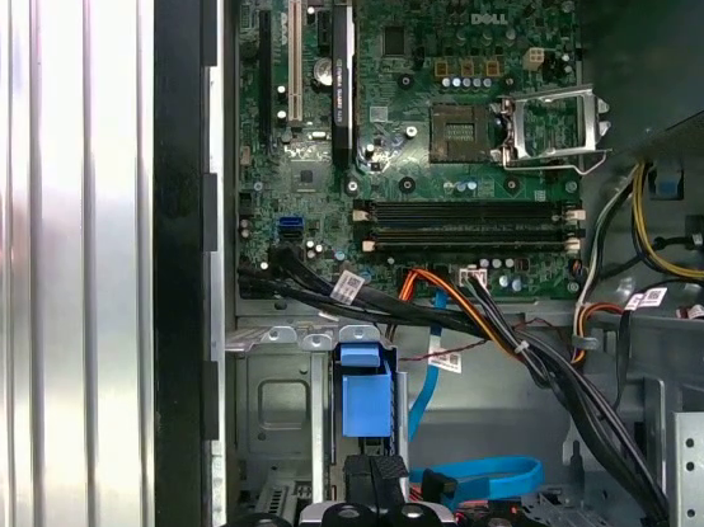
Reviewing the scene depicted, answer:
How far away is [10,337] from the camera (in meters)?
0.369

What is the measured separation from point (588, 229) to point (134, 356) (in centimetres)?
35.4

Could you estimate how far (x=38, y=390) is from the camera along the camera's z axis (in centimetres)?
36.8

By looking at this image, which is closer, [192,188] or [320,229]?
[192,188]

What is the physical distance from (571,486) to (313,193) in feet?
0.955

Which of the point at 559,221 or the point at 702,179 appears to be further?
the point at 702,179

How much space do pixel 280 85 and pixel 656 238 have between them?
0.985ft

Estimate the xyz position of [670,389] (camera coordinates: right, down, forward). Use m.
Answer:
(0.172, 0.068, 0.272)

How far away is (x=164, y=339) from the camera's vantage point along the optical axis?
19.7 cm

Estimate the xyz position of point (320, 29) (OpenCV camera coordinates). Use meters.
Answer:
(-0.022, -0.167, 0.365)

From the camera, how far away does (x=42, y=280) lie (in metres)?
0.373

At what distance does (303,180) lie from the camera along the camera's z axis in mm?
363

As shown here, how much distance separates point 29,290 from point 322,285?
0.779ft

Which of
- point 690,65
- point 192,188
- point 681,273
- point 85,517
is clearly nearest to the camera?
point 192,188

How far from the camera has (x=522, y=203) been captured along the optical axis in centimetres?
36.3

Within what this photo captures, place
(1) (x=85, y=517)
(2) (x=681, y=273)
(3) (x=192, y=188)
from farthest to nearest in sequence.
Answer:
(1) (x=85, y=517)
(2) (x=681, y=273)
(3) (x=192, y=188)

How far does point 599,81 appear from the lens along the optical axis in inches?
14.13

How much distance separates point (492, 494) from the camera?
0.621 feet

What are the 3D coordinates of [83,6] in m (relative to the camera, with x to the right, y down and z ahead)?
(-0.205, -0.196, 0.383)

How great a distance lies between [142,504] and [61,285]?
178 millimetres

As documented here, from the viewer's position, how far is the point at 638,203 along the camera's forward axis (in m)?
0.350

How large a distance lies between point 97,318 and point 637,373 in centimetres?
37.2
